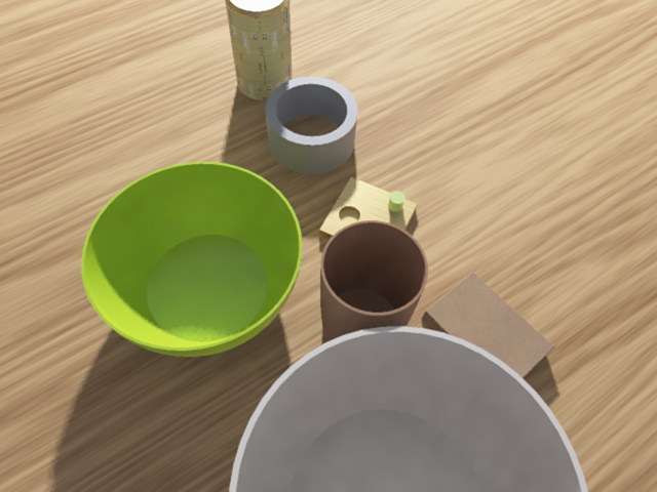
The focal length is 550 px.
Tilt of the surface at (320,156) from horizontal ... 90 deg
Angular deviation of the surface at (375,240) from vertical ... 1 deg
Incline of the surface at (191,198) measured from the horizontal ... 66 deg
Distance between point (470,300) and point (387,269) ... 0.09 metres
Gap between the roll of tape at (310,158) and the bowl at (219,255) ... 0.07 metres
